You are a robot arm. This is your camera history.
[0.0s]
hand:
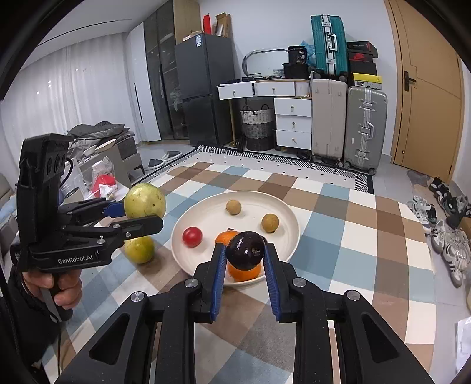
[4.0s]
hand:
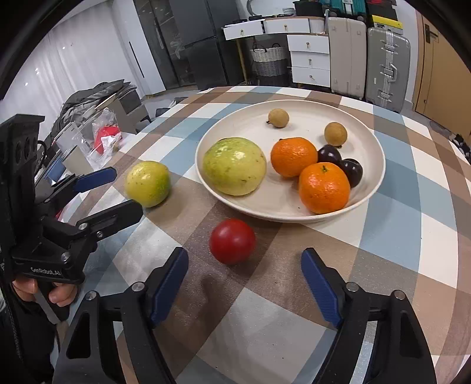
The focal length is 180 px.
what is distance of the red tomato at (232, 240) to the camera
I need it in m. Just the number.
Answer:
0.12
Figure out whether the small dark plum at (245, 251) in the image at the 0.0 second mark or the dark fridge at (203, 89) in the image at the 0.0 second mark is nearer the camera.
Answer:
small dark plum
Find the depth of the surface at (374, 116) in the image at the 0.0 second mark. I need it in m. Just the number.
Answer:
1.09
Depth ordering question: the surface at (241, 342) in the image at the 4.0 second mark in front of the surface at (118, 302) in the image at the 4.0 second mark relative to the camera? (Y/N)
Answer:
N
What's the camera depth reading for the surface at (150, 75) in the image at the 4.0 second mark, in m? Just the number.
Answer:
2.33
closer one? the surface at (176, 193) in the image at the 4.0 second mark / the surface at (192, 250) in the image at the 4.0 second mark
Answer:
surface at (192, 250) in the image at the 4.0 second mark
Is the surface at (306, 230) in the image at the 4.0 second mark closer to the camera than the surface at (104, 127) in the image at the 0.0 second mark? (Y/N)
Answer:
Y
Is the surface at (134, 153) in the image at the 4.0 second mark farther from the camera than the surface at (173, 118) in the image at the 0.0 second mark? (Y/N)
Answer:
N
